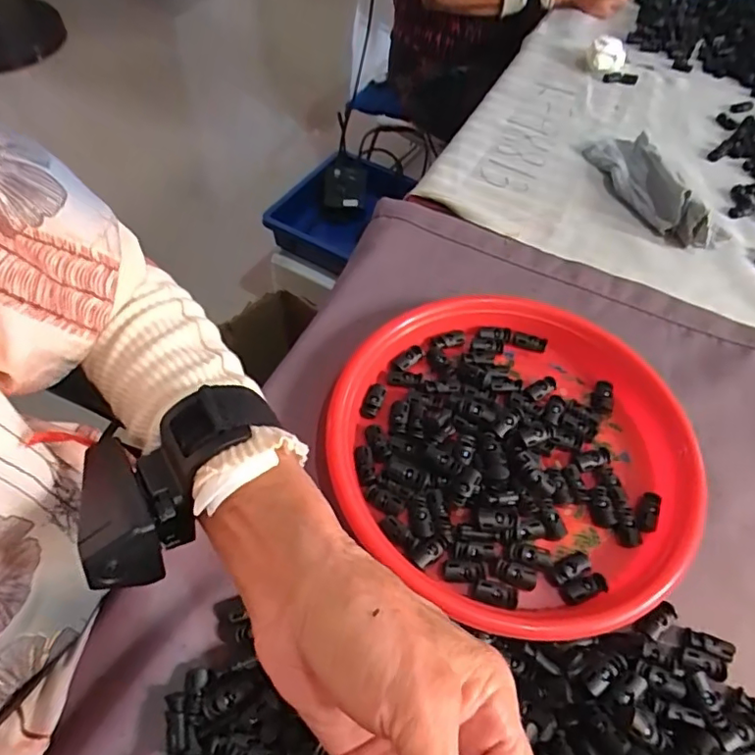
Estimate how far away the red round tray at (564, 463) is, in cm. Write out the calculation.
Edge pixels: (326, 472), (706, 472)
Physical size ≈ 27.2 cm
Size in the image = 706 - 326 = 380 px
Focal length ≈ 550 px
Distance from the camera = focal length * physical size / size in the image = 550 * 27.2 / 380 = 39.4 cm
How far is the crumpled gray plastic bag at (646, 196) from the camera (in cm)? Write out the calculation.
Edge pixels: (609, 138), (701, 247)
Physical size ≈ 15.0 cm
Size in the image = sqrt((701 - 609)^2 + (247 - 138)^2) = 143 px
Distance from the camera = focal length * physical size / size in the image = 550 * 15.0 / 143 = 57.7 cm
